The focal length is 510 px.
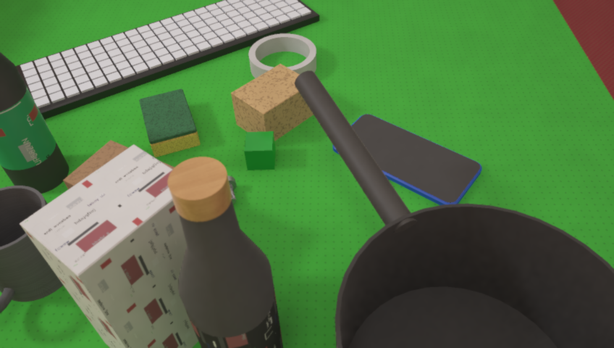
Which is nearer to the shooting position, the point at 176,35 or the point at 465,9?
the point at 176,35

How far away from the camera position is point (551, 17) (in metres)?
0.788

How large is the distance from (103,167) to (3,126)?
0.718 ft

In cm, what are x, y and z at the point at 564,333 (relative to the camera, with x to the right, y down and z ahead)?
(20.8, 12.8, 41.0)

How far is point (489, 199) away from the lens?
0.541 meters

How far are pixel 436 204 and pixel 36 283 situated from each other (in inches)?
15.59

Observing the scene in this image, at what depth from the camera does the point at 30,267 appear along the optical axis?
44.7cm

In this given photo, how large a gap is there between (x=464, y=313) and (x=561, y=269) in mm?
97

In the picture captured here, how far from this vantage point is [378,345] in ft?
1.411

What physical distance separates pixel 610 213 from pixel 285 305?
34.7 centimetres

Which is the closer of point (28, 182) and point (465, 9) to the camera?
point (28, 182)

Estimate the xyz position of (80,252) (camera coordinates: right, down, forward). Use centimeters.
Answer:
(-13.5, 4.7, 30.3)

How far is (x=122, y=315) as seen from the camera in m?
0.341

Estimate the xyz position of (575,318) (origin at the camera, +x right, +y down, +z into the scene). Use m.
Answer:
(0.207, 0.112, 0.393)

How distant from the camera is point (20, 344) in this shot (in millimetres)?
446

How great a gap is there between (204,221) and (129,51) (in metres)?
0.552

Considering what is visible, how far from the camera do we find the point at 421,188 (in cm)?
54.5

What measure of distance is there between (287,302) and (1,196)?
11.08 inches

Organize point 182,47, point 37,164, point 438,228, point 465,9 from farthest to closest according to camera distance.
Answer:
point 465,9, point 182,47, point 37,164, point 438,228

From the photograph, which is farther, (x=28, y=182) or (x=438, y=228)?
(x=28, y=182)

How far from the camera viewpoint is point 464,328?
438mm

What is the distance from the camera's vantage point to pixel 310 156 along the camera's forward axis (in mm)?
596

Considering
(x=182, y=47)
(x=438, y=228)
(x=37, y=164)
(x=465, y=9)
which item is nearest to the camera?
(x=438, y=228)
